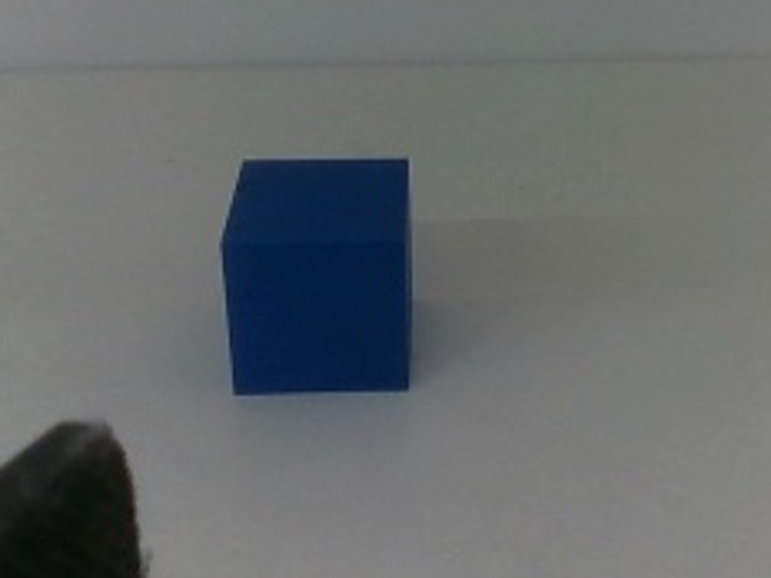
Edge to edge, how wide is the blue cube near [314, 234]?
50 mm
